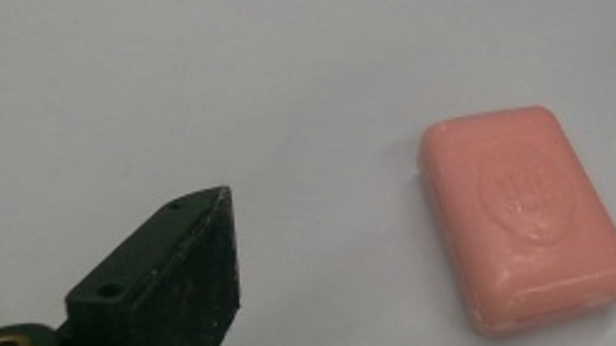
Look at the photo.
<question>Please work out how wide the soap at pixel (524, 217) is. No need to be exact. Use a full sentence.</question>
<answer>The real width of the soap at pixel (524, 217) is roughly 54 mm.</answer>
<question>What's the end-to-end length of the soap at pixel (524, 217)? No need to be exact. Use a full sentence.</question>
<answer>The object referred to as the soap at pixel (524, 217) is roughly 77 mm long.</answer>
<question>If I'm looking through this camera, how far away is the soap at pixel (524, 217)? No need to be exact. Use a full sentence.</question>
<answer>The soap at pixel (524, 217) is at a depth of 176 mm.</answer>
